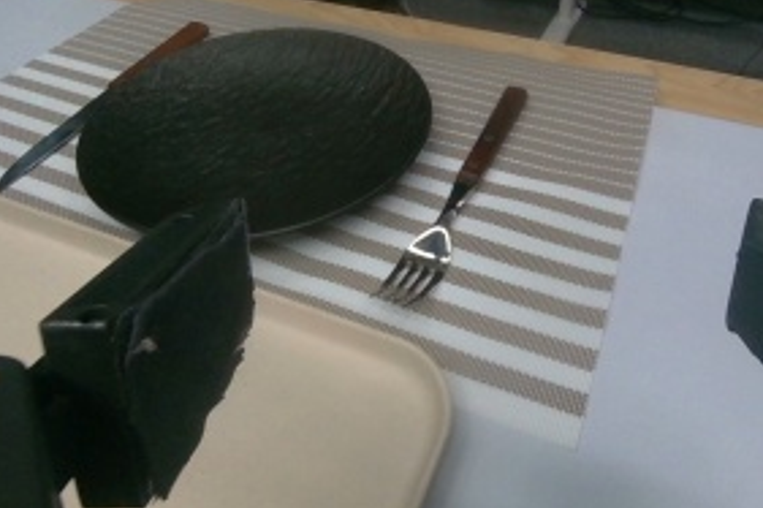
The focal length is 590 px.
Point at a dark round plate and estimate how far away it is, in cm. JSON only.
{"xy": [278, 118], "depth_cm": 37.9}
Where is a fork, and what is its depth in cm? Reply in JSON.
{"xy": [414, 278], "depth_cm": 29.4}
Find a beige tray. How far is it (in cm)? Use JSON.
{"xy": [324, 436], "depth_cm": 23.4}
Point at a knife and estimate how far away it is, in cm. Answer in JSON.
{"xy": [33, 153], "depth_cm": 36.7}
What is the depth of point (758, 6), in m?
1.84
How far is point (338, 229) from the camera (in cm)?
31.8
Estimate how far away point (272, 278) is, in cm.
29.4
